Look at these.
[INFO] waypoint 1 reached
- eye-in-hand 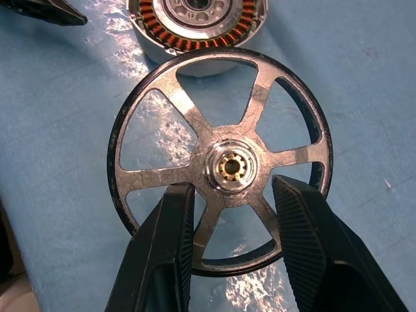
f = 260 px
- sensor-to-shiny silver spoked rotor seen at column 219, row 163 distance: 9.5 cm
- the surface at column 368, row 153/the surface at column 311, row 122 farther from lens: the surface at column 368, row 153
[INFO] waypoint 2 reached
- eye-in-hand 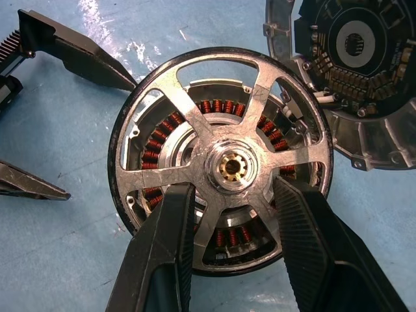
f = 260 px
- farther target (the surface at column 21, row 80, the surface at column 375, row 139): the surface at column 21, row 80
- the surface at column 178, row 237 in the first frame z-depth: 6.5 cm
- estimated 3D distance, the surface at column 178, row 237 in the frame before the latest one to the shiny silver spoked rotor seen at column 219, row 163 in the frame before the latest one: 3.7 cm
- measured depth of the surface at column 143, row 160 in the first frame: 18.7 cm
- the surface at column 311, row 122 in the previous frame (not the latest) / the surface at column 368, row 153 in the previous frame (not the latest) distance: 14.3 cm
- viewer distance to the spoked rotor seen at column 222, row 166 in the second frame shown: 9.3 cm
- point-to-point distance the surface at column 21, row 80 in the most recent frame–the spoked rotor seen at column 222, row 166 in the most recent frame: 17.2 cm
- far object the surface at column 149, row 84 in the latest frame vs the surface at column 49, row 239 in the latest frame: the surface at column 49, row 239 in the latest frame
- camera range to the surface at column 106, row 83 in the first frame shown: 19.7 cm
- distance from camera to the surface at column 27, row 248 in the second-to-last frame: 17.0 cm
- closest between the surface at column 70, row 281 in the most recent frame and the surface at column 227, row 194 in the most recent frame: the surface at column 227, row 194 in the most recent frame
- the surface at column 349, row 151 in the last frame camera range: 9.9 cm
